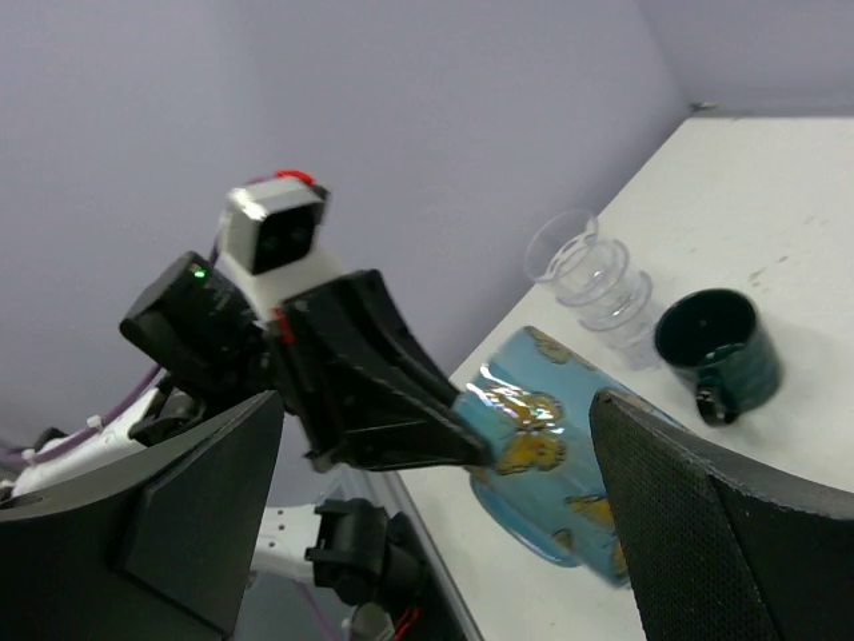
the depth move for the dark teal mug seen at (713, 339) to reach the light blue mug seen at (526, 401), relative to the camera, is closer
Which way the dark teal mug seen at (713, 339) moves to reach the light blue mug seen at (526, 401), left or right in the image: left.
